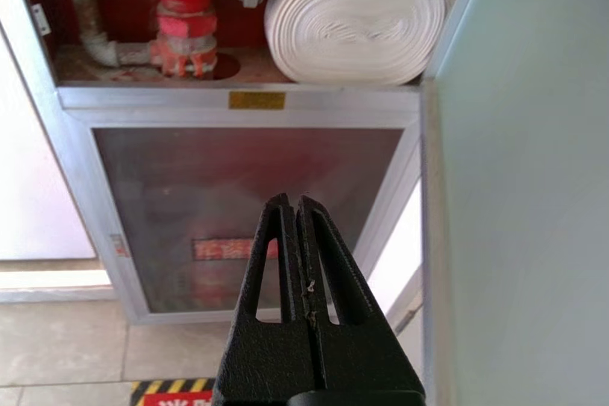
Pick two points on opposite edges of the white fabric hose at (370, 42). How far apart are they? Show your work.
True span ≈ 26.9 cm
Endpoints: (268, 42), (435, 42)
Apparent span = 435 - 268 = 167 px
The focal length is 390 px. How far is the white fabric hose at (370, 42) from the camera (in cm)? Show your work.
Distance from the camera = focal length · true span / apparent span = 390 · 26.9 / 167 = 62.8 cm
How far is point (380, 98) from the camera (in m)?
0.666
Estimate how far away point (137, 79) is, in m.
0.660
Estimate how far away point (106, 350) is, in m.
1.327
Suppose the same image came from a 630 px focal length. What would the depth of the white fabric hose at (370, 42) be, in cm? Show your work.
Distance from the camera = focal length · true span / apparent span = 630 · 26.9 / 167 = 101.5 cm
